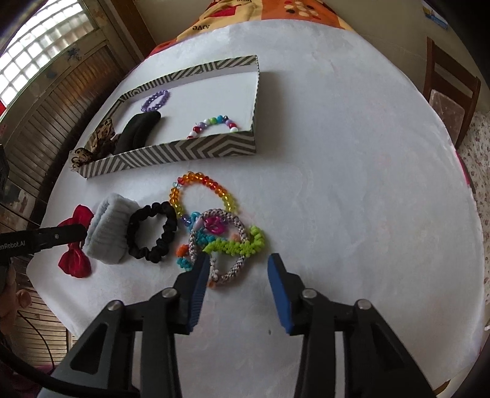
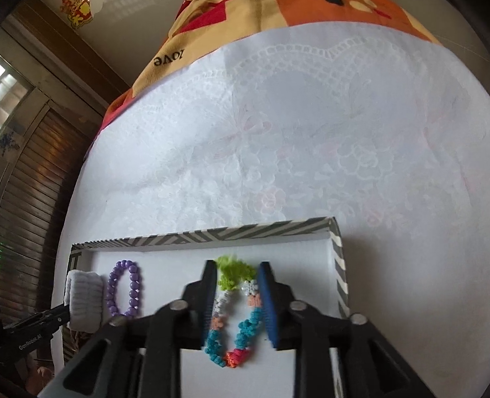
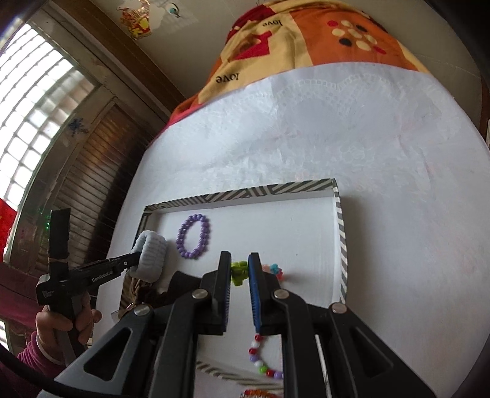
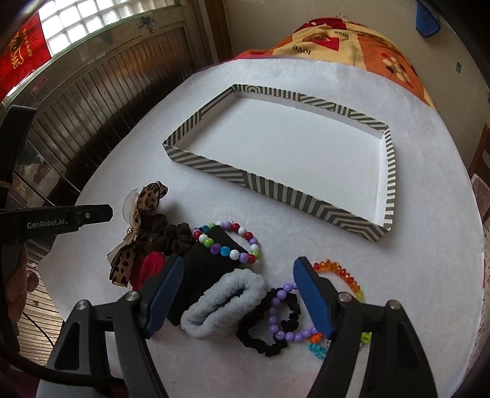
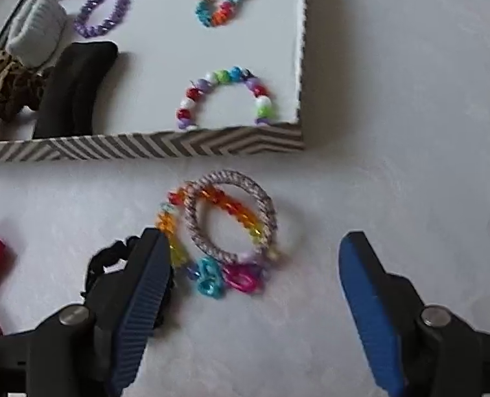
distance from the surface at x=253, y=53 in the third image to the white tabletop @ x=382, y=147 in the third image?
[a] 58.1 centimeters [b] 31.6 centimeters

b

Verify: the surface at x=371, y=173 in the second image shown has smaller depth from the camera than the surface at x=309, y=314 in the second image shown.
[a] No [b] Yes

a

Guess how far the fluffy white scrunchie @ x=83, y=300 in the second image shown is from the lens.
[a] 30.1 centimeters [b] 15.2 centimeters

b

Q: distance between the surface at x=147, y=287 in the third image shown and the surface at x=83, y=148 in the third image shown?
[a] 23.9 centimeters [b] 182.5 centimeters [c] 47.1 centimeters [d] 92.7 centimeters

c

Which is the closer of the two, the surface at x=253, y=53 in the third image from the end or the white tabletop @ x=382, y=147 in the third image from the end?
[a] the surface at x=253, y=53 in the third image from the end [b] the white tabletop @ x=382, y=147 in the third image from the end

b

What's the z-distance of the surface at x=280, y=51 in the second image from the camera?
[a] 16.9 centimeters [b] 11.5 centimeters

a

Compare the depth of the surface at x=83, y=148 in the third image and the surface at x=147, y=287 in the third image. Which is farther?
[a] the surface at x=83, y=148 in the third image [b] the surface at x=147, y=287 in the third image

a

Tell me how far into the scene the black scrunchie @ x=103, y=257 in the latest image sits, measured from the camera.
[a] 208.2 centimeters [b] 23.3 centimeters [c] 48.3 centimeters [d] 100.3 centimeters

b

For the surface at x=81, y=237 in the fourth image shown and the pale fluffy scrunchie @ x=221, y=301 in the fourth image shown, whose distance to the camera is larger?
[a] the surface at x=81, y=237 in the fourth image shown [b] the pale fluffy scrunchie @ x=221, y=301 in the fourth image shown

a

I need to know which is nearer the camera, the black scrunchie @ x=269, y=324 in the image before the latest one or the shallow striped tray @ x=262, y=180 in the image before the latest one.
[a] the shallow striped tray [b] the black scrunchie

b

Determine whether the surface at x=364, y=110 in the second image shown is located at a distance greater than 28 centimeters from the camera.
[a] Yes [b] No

b

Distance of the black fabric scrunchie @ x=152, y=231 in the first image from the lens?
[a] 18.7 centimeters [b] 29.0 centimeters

a

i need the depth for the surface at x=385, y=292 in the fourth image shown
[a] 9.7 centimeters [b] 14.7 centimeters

b

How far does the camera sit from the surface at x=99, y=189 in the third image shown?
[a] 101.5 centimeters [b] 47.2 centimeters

b

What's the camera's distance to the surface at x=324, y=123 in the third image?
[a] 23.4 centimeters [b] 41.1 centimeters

a

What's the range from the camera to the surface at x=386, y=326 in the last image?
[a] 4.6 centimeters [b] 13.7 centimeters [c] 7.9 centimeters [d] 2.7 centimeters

c

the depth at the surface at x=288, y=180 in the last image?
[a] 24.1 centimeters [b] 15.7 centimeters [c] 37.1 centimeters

a

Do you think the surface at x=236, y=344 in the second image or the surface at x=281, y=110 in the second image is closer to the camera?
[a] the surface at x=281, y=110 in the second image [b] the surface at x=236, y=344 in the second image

b

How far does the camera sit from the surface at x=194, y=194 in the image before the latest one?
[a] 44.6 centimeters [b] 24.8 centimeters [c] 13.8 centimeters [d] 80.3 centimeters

b

